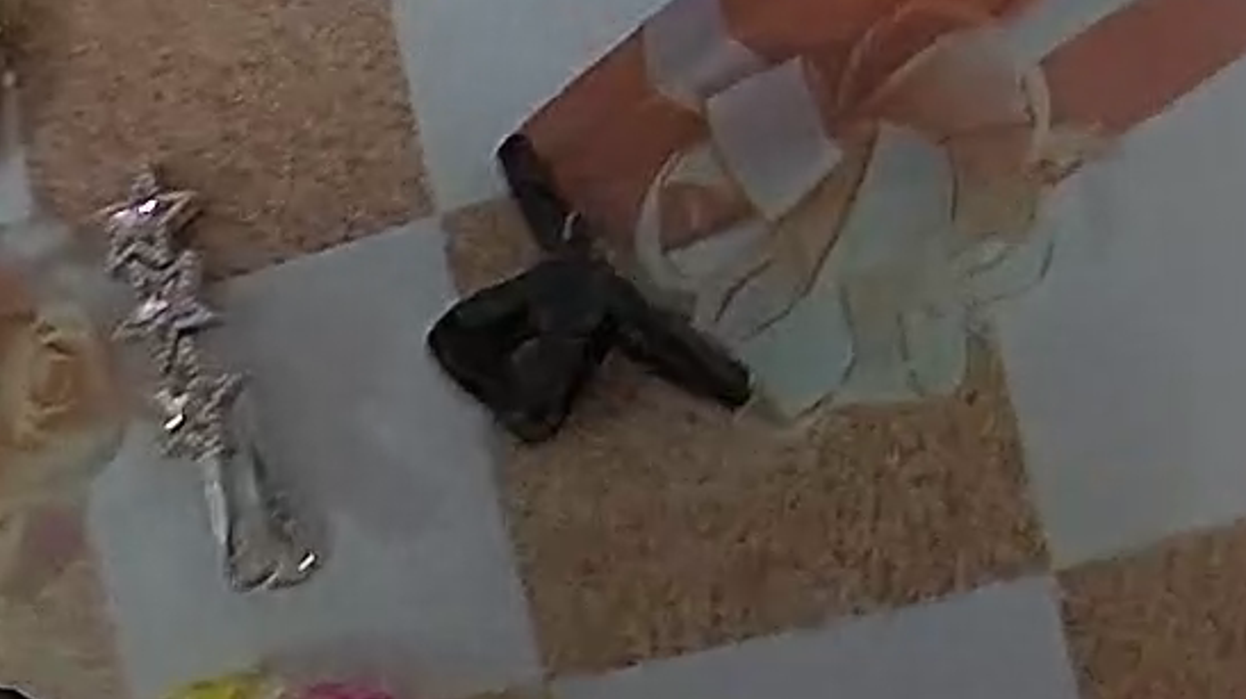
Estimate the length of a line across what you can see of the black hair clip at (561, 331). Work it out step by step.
Physical span ≈ 2.4 cm
Opposite edges: (483, 407), (622, 273)
Apparent span = √((622 − 483)² + (407 − 273)²) = 193 px
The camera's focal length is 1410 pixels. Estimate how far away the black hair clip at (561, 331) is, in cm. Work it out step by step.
Distance = focal length × physical span ÷ apparent span = 1410 × 2.4 ÷ 193 = 17.5 cm
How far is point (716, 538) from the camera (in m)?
0.18
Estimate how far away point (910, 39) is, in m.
0.17
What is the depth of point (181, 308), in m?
0.19
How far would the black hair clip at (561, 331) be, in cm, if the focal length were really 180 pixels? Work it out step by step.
Distance = focal length × physical span ÷ apparent span = 180 × 2.4 ÷ 193 = 2.2 cm
